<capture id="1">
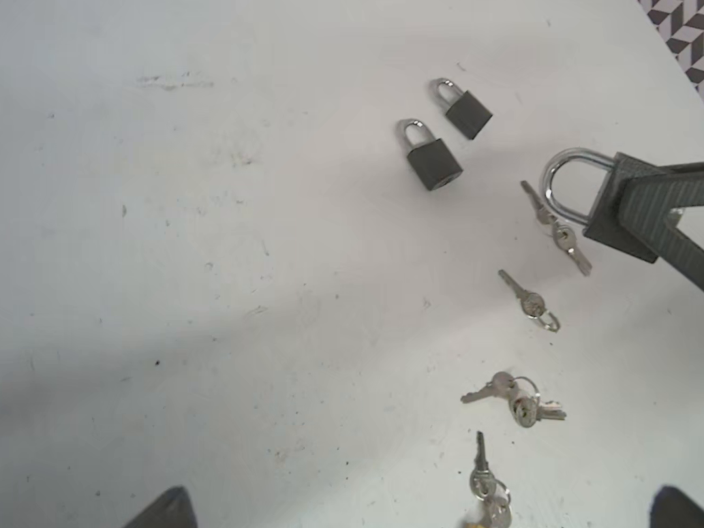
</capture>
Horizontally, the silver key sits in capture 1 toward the right.
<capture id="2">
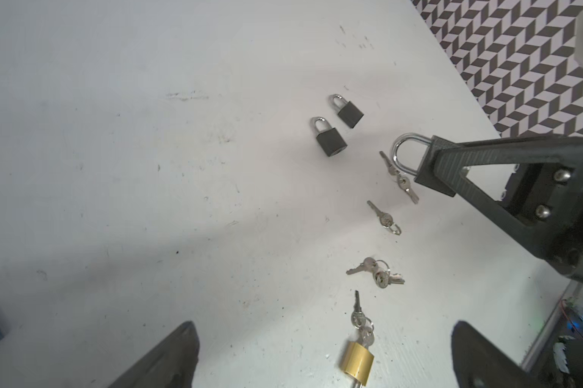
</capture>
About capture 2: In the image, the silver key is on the right.
